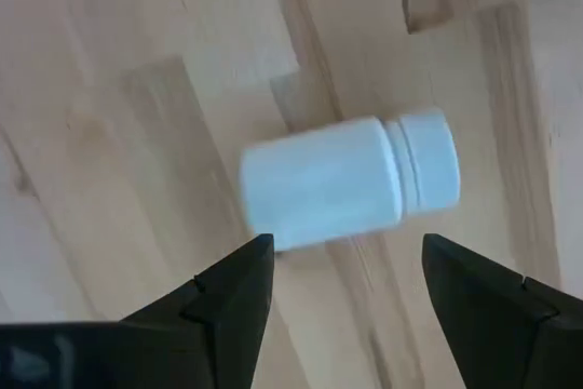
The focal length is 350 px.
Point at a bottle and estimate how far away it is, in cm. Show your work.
Position in the image: (344, 177)
Opposite edges: (244, 201), (455, 155)
Apparent size = sqrt((455 - 244)^2 + (201 - 155)^2) = 216 px
Physical size ≈ 7.4 cm
Distance = focal length * physical size / apparent size = 350 * 7.4 / 216 = 12.0 cm
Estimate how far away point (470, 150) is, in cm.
14.6
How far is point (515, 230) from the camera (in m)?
0.156
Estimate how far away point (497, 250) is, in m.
0.159
